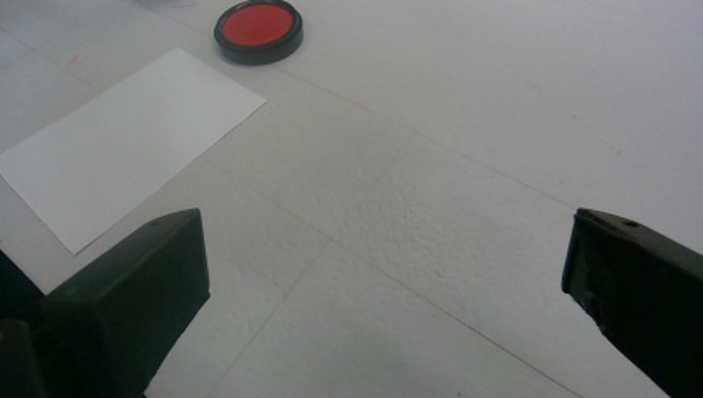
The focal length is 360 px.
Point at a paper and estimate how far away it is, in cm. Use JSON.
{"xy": [87, 169], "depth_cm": 22.5}
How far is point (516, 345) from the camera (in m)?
0.166
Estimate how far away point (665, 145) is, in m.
0.224
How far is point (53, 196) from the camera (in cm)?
21.6
